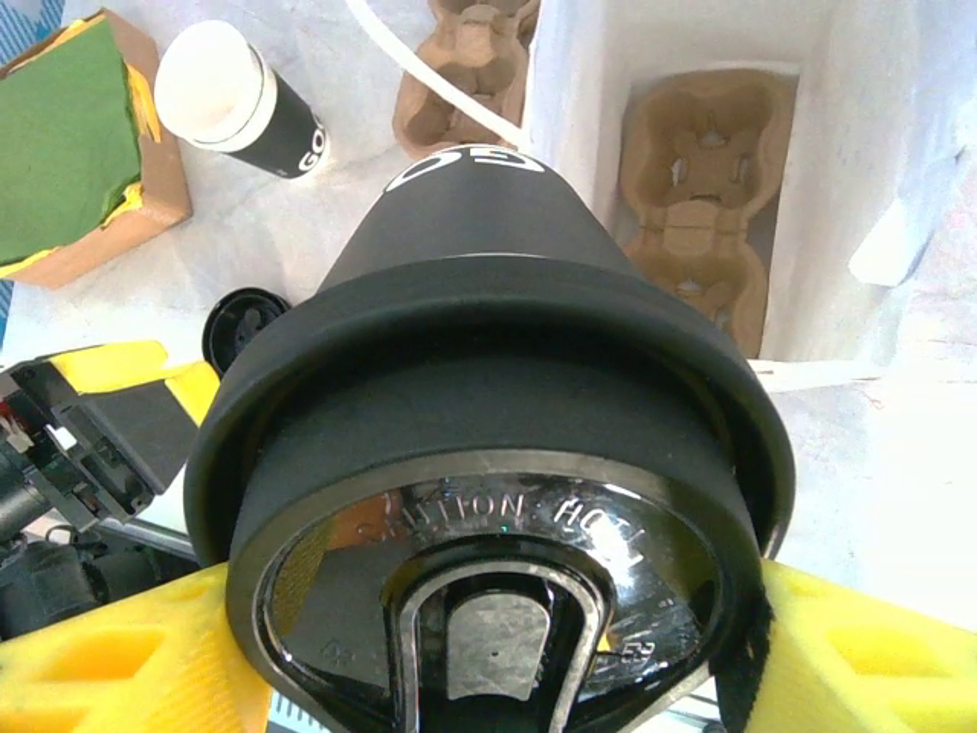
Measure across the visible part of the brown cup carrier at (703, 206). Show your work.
True span ≈ 8.7 cm
Edges: (624, 196), (755, 214)
Span in the image = √((755 - 624)² + (214 - 196)²) = 132 px
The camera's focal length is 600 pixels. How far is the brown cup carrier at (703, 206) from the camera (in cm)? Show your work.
Distance = focal length × true span / span in the image = 600 × 8.7 / 132 = 39.5 cm
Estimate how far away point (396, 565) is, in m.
0.074
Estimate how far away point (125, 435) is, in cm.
28.1
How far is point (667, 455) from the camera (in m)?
0.067
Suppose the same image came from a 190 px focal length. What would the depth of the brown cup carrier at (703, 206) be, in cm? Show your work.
Distance = focal length × true span / span in the image = 190 × 8.7 / 132 = 12.5 cm
